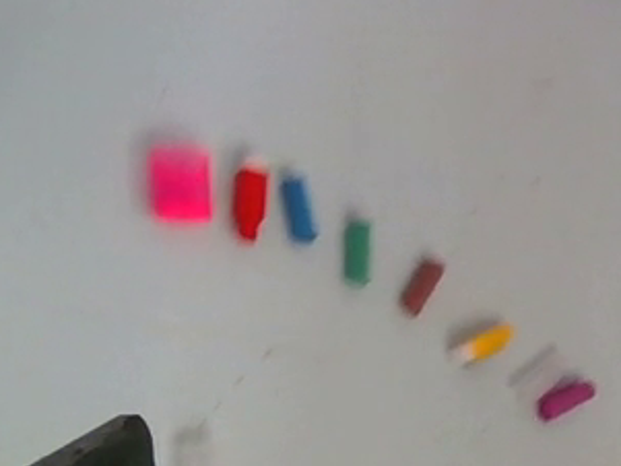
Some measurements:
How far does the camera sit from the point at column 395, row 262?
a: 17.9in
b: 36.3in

a

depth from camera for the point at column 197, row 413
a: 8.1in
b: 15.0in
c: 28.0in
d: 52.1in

b

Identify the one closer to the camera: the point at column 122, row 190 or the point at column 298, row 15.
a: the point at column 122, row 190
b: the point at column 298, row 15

a

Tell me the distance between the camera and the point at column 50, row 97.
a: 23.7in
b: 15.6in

b

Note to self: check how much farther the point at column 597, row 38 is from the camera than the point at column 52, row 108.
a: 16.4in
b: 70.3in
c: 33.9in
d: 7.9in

d

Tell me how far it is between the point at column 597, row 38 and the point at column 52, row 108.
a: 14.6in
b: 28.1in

a

